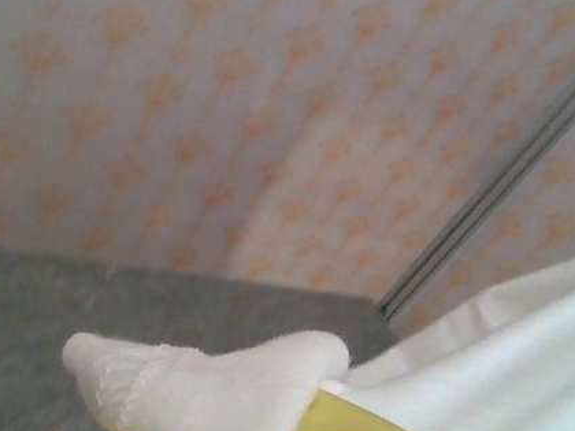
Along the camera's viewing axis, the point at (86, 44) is 56.5 cm out.
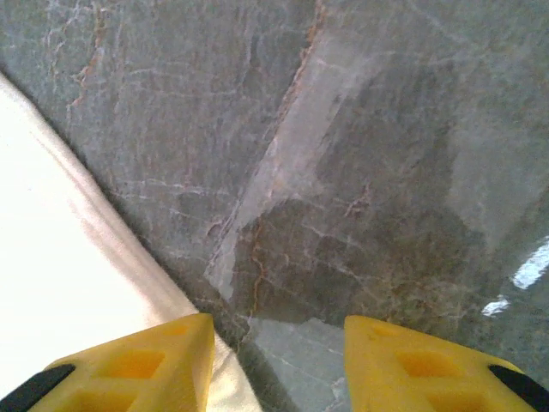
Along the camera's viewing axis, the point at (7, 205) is 12.1 cm out.
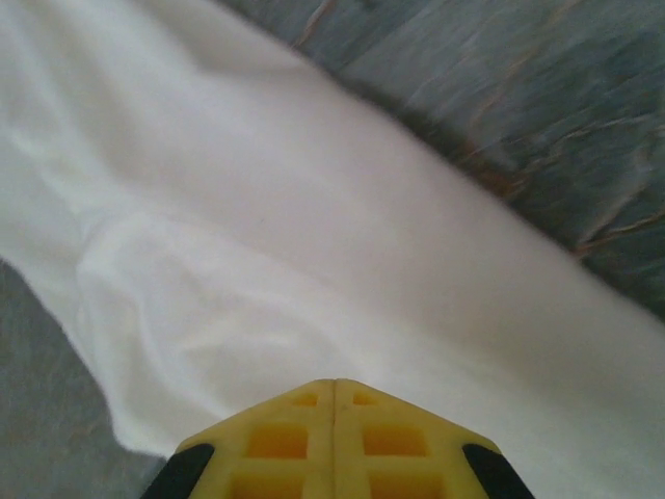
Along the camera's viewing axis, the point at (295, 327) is 15.7 cm out.
